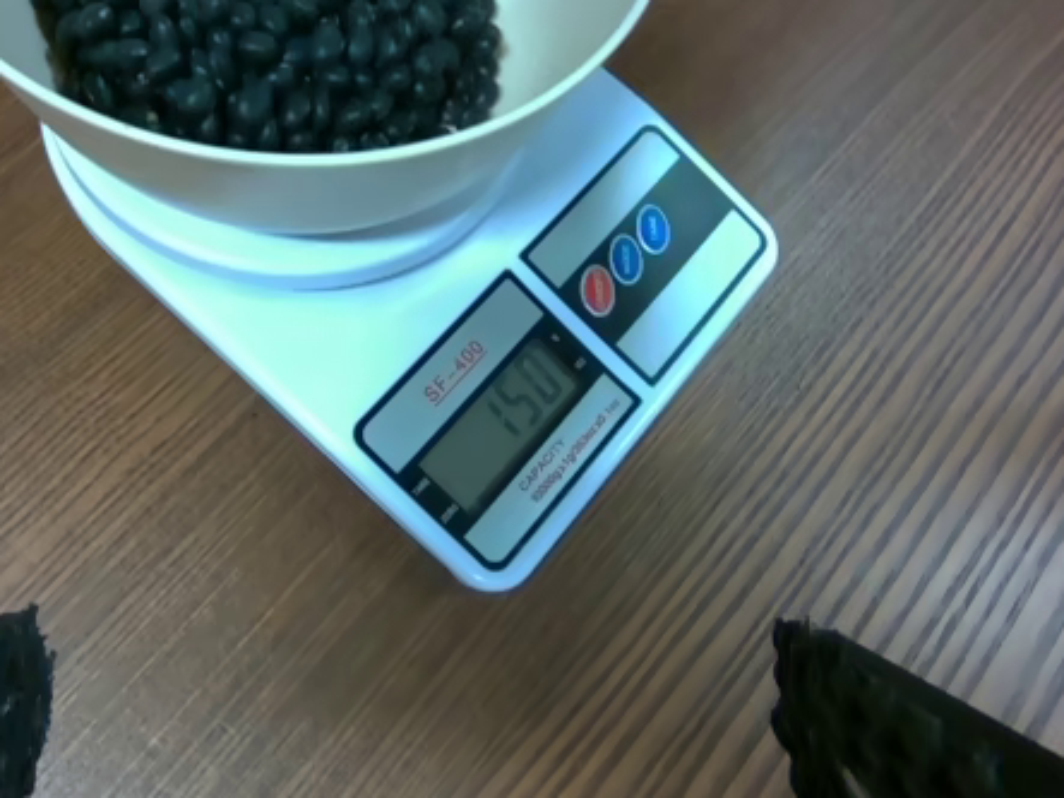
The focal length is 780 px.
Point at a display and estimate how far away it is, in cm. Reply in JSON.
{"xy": [515, 412], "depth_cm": 22.1}
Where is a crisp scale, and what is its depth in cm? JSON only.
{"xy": [479, 340], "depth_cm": 22.3}
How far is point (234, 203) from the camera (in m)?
0.161
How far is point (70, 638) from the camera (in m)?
0.209
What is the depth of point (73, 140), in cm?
15.2
